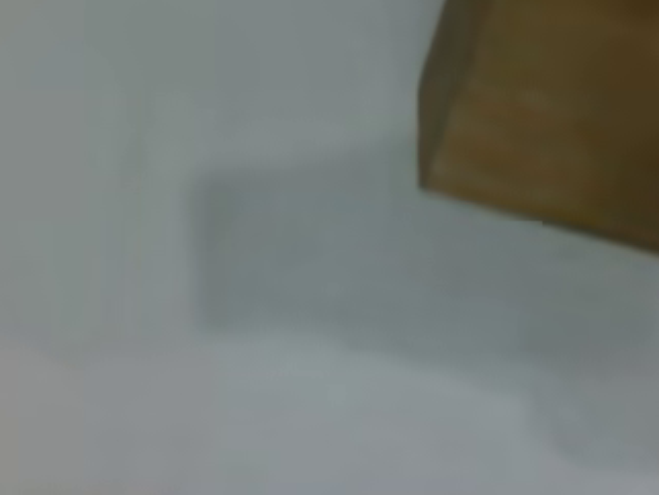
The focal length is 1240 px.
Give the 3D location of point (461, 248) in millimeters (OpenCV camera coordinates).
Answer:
(17, 0, 159)

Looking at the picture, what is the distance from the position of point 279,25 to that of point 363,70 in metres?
0.011

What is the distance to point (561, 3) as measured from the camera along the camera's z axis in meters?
0.120

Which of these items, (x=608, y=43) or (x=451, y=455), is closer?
(x=608, y=43)

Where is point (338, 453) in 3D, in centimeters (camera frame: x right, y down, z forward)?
(0.1, 2.9, 17.5)

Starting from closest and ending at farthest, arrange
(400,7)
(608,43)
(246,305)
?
(608,43), (400,7), (246,305)

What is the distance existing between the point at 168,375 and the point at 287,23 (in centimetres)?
5.3

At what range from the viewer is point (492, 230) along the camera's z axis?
158 mm

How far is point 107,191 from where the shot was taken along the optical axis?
15.8cm

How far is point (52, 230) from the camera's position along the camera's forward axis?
0.528 ft

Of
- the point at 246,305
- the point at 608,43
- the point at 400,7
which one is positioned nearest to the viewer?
the point at 608,43

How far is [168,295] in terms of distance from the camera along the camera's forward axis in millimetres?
165

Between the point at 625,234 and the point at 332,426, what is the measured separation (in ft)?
0.197

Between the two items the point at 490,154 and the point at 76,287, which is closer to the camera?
the point at 490,154

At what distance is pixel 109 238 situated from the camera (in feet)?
0.528

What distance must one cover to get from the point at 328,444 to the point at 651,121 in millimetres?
73

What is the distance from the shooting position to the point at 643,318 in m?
0.162

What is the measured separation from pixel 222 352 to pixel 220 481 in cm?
2.2

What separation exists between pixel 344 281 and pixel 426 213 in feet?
0.048

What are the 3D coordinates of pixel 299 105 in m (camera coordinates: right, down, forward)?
(-0.004, -0.017, 0.150)

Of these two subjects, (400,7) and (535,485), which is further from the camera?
(535,485)

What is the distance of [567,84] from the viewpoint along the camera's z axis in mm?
123

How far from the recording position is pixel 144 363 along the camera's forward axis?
17.0 centimetres
